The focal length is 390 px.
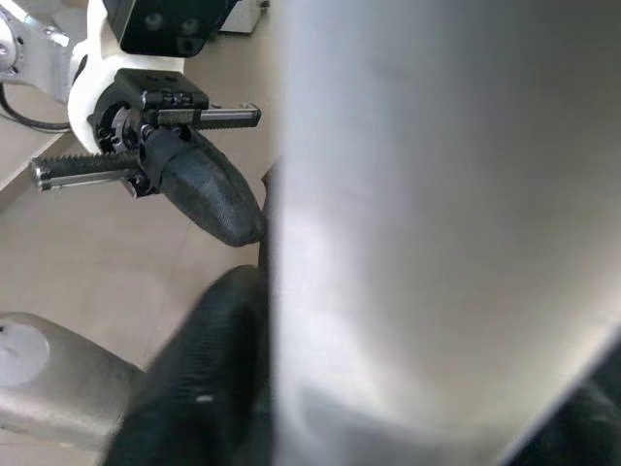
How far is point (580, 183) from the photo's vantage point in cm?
4.0

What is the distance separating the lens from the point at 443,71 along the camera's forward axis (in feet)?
0.127

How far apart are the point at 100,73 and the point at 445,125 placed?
0.201m

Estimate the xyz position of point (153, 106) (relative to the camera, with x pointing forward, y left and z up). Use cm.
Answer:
(18.4, 7.3, 5.7)

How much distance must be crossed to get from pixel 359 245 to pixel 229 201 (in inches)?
4.86

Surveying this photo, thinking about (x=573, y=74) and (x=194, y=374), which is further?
(x=194, y=374)

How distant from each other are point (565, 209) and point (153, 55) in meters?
0.203

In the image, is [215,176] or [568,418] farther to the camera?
[215,176]

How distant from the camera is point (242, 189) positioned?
0.175 meters

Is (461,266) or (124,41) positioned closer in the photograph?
(461,266)

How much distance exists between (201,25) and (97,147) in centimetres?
8.3

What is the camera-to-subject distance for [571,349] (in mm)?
56

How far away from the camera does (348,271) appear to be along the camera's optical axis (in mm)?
55

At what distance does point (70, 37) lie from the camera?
0.205m

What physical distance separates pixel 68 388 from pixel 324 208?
1.154ft

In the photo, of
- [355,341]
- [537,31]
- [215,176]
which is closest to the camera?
[537,31]

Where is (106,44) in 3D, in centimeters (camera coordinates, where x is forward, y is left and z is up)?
(18.8, 9.8, 8.9)

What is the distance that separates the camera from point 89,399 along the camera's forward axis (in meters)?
0.324

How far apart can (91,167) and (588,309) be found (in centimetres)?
19.5

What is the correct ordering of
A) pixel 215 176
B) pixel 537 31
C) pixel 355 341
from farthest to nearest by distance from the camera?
pixel 215 176
pixel 355 341
pixel 537 31

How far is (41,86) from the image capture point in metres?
0.232

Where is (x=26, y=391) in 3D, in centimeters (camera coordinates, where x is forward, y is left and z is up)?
(29.3, 21.2, -12.2)

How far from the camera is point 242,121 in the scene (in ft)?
0.750
